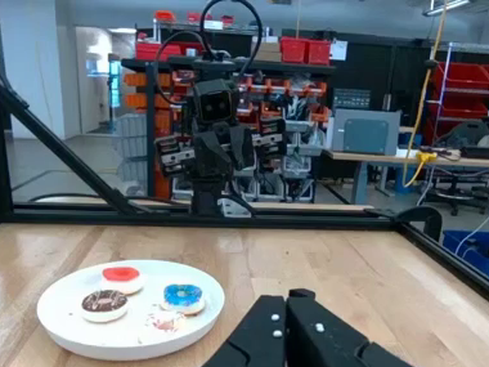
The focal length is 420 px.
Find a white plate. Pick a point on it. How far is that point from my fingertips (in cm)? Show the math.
Where the fingertips would meet: at (283, 304), depth ~ 10.9 cm
White plate: at (121, 340), depth ~ 37.6 cm
Ahead = object depth - fingertip depth = 37.6 - 10.9 = 26.7 cm
Right of the fingertips ~ -12.2 cm
Down from the fingertips ~ 7.9 cm
Total distance = sqrt(ahead**2 + right**2 + down**2) = sqrt(26.7**2 + (-12.2)**2 + 7.9**2) = 30.4 cm
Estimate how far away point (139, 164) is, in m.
2.565
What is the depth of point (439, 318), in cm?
48.6
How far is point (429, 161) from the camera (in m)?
2.172
